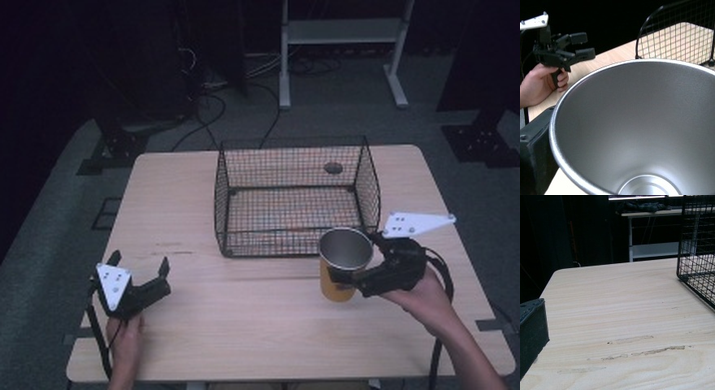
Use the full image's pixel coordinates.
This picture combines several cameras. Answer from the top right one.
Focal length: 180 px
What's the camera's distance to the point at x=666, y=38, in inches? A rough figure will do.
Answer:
Approximately 23 in
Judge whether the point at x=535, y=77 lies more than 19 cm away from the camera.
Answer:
Yes
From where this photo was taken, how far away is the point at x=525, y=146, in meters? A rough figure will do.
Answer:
Approximately 0.06 m
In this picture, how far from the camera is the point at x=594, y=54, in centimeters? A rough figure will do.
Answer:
Approximately 39 cm
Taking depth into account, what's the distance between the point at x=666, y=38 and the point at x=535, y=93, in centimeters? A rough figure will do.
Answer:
Approximately 43 cm
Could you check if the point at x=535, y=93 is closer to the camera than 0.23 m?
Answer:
No
